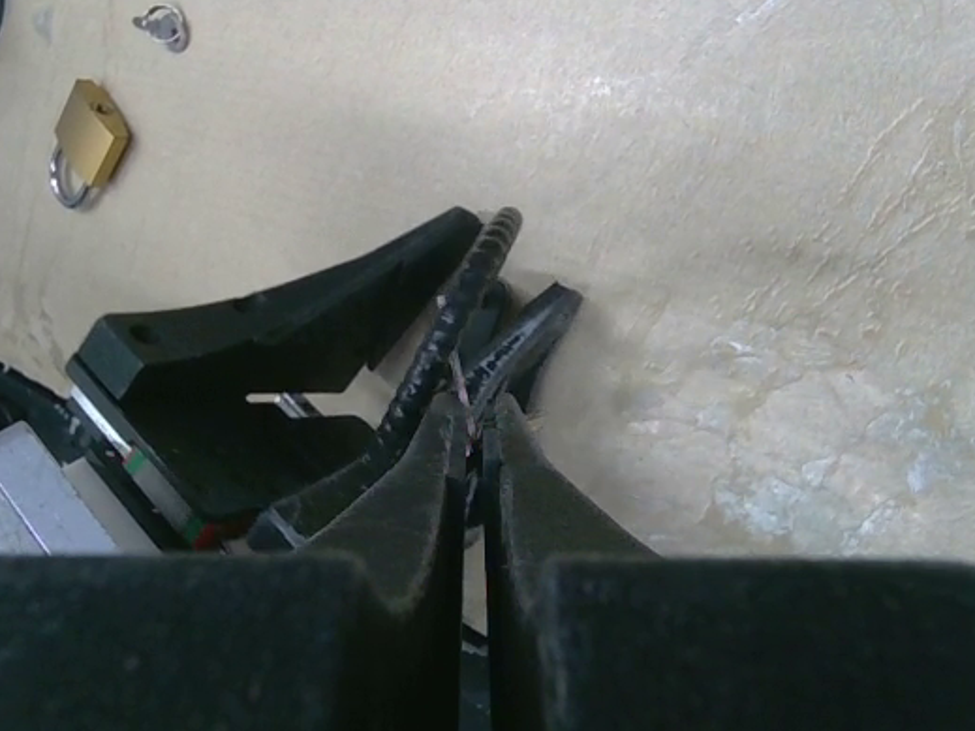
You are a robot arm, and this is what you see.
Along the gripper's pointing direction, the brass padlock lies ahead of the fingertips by twenty-one centimetres.
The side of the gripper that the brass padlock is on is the left.
